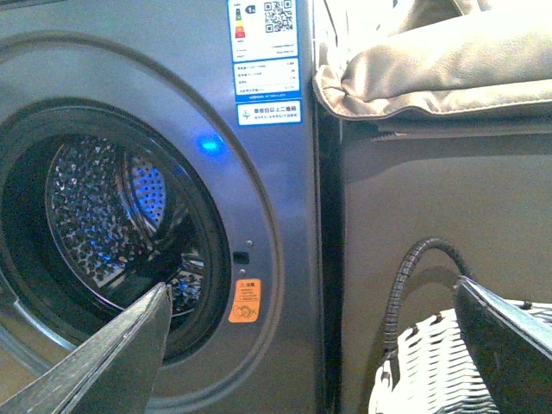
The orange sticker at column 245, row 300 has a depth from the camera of 40 centimetres.
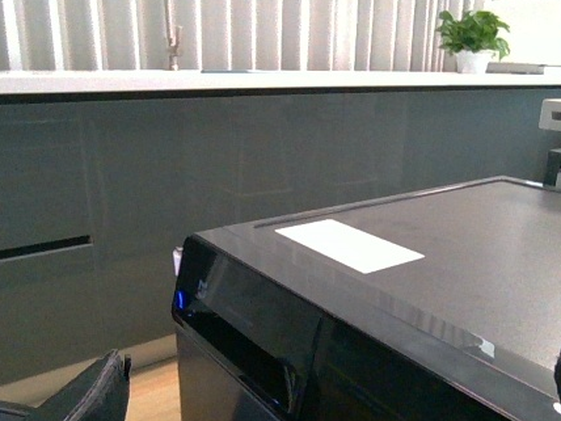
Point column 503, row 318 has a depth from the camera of 34 centimetres.
